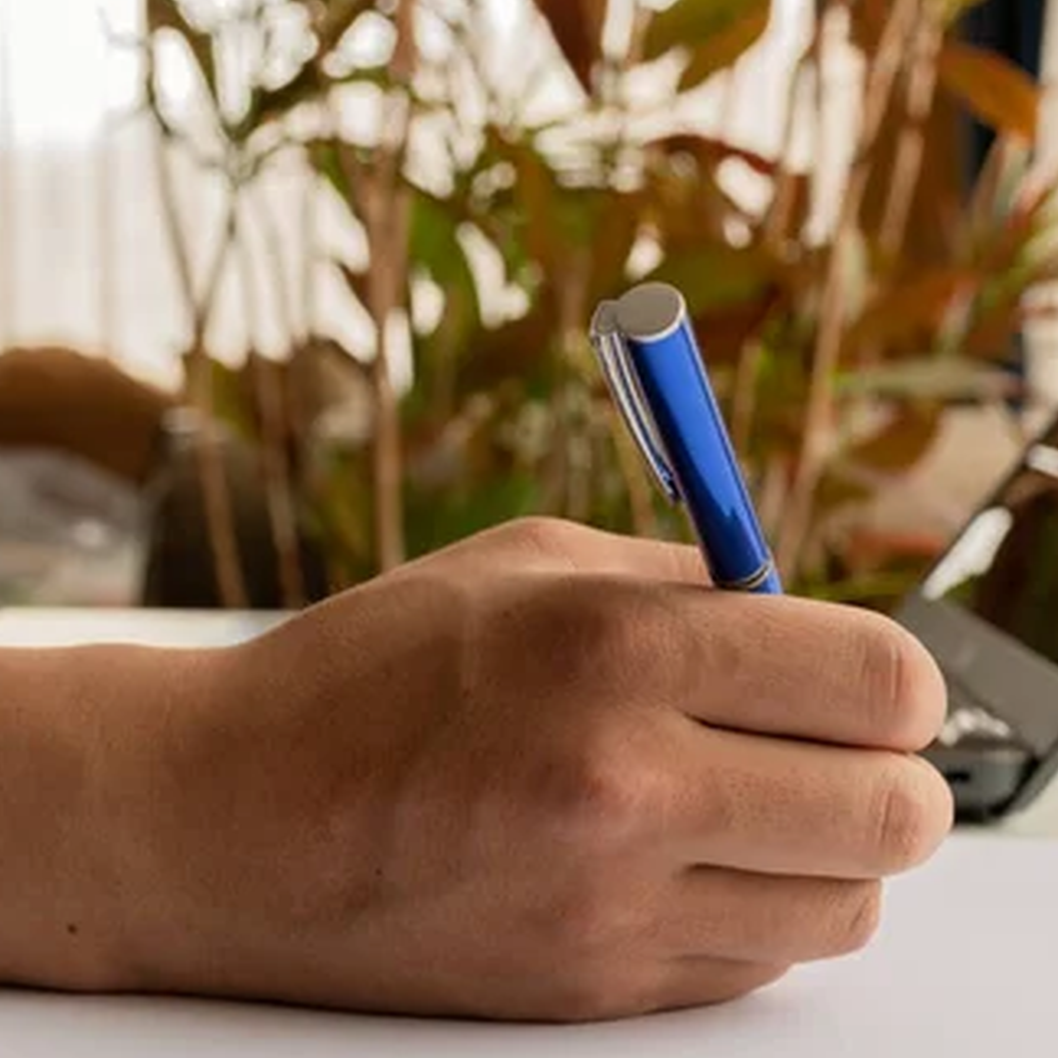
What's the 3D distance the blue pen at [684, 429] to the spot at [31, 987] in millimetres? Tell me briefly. approx 160mm
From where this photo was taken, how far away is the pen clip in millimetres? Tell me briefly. 523mm from the camera.
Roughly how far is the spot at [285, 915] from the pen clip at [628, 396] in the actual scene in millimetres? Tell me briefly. ~113mm
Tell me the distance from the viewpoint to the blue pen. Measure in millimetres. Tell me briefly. Close to 529mm.
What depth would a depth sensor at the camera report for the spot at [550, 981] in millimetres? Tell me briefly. 553mm or so.
